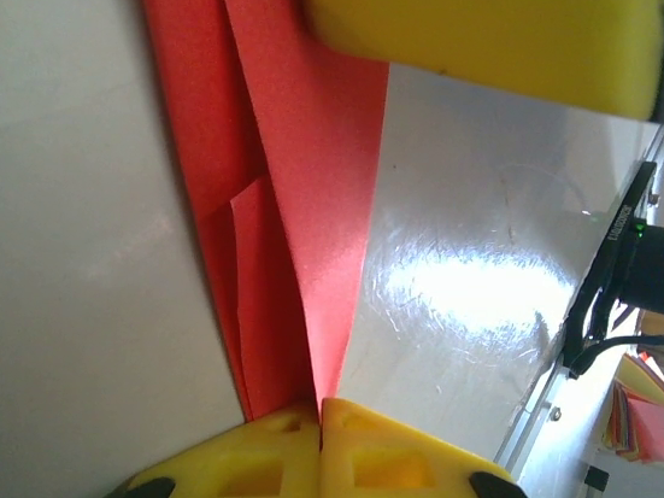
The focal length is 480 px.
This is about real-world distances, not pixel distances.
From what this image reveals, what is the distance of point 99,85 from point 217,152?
1.6 cm

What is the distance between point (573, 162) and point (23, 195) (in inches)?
8.71

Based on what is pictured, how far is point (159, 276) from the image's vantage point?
0.198ft

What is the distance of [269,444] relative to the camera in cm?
7.3

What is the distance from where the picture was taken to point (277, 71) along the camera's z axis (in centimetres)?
6.3

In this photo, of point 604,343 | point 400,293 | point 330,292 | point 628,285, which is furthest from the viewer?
point 628,285

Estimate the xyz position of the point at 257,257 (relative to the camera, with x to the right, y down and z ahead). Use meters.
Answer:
(-0.011, 0.001, 0.070)

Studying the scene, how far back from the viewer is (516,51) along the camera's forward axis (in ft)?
0.164

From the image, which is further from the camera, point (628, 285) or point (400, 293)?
point (628, 285)

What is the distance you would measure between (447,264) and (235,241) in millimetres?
80

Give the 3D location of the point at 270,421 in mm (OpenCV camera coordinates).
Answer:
(-11, 29, 80)

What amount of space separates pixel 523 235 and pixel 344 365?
0.111 meters

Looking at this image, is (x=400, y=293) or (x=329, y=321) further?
(x=400, y=293)

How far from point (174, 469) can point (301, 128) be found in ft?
0.171

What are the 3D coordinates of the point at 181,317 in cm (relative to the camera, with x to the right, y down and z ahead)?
(-2.1, 0.9, 6.4)

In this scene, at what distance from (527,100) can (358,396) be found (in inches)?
4.18

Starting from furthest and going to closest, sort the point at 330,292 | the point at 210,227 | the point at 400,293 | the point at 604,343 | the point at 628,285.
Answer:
the point at 628,285, the point at 604,343, the point at 400,293, the point at 330,292, the point at 210,227

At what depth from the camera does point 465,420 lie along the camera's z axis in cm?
18.1

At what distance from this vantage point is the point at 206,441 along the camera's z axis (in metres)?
0.073

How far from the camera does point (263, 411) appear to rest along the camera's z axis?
0.081 m

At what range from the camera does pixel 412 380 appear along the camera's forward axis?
13.3 centimetres

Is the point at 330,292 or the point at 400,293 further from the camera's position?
the point at 400,293

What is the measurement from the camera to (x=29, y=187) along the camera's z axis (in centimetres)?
4.6
